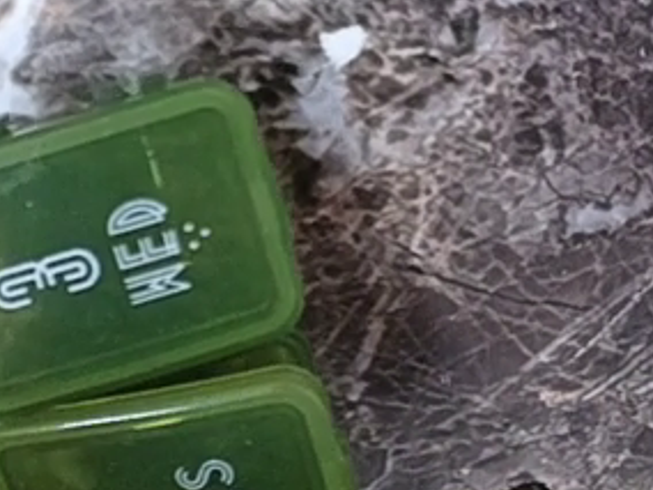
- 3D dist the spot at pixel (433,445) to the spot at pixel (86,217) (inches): 2.9
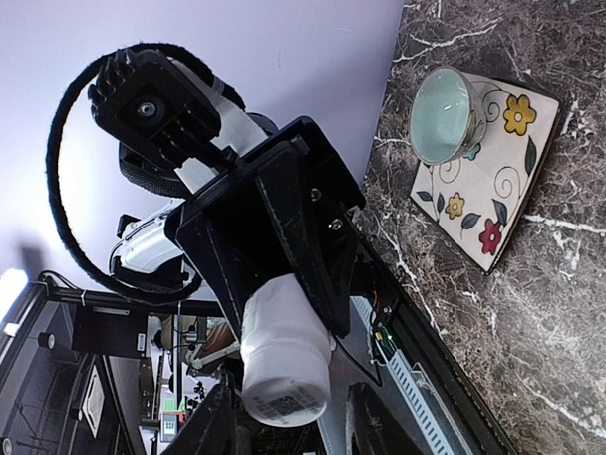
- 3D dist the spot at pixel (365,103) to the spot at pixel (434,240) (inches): 13.9
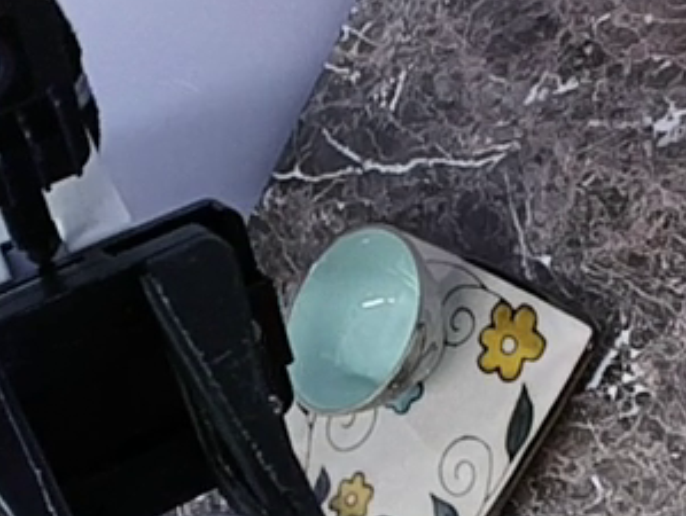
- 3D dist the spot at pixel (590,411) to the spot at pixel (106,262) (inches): 12.2
